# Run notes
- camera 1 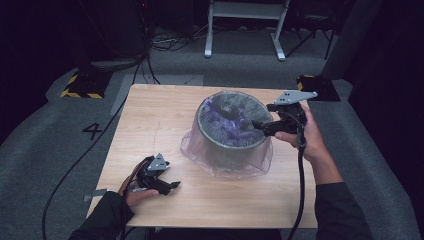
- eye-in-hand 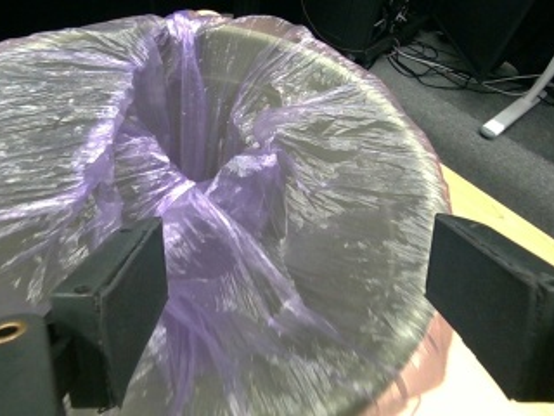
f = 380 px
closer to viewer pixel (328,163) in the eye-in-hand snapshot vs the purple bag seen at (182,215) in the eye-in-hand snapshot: the purple bag seen at (182,215) in the eye-in-hand snapshot
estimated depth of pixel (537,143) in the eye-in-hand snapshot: 1.566 m
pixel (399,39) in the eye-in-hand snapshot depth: 1.811 m
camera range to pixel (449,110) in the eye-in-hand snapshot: 1.635 m
